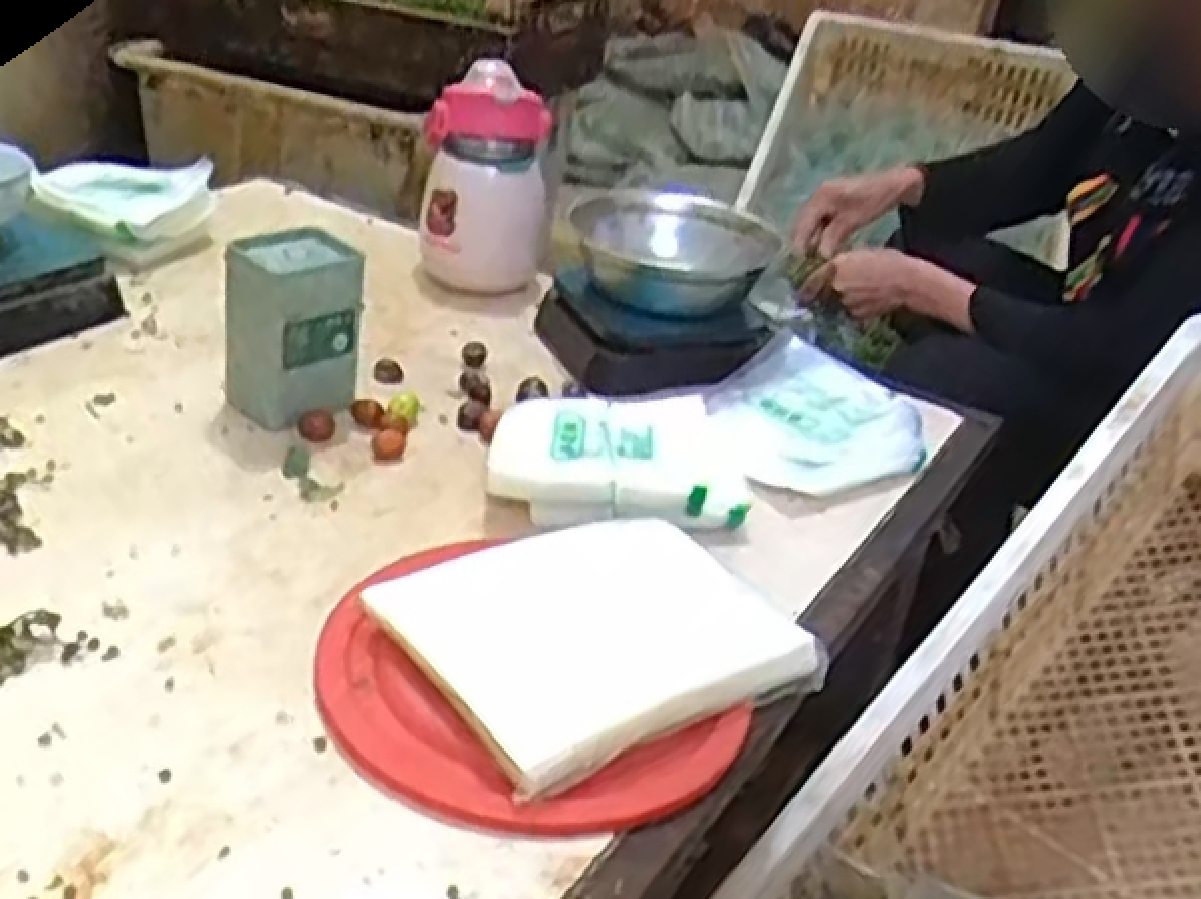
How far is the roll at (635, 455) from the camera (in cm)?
81.1
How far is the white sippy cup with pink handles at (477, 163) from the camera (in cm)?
110.7
